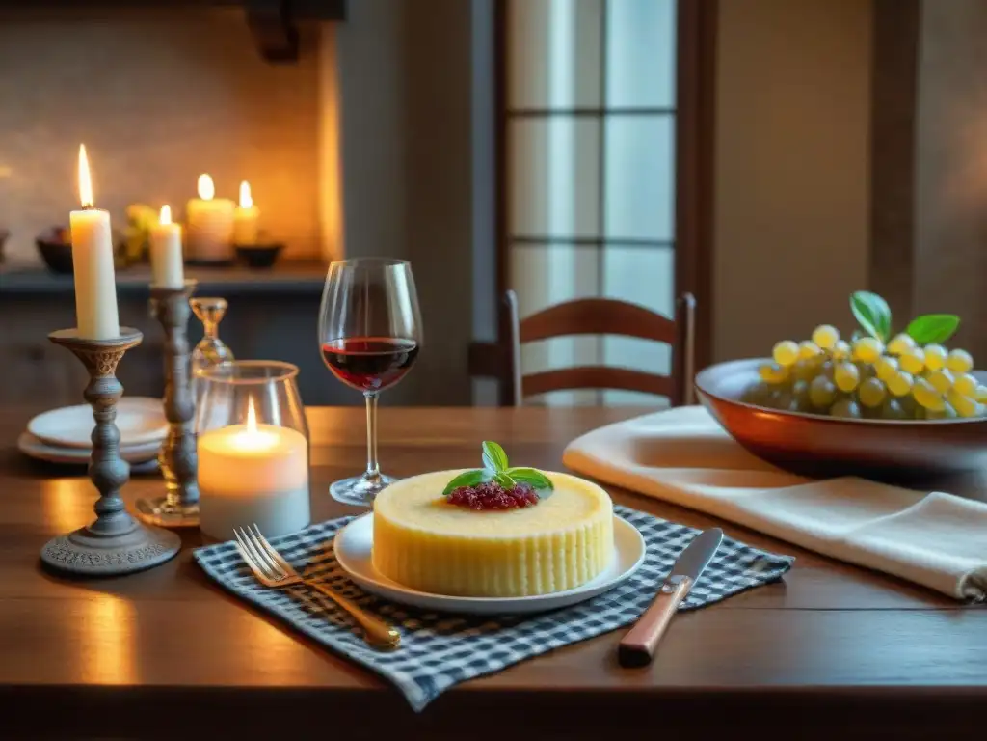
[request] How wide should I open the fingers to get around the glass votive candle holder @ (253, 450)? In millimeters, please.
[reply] approximately 88 millimeters
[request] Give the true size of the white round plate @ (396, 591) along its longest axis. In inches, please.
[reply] approximately 8.2 inches
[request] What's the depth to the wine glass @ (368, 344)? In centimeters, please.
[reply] approximately 157.0 centimeters
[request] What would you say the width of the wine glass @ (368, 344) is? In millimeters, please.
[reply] approximately 86 millimeters
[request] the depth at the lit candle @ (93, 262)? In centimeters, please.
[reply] approximately 140.5 centimeters
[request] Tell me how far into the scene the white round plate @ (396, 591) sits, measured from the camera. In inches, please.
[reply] approximately 51.5 inches
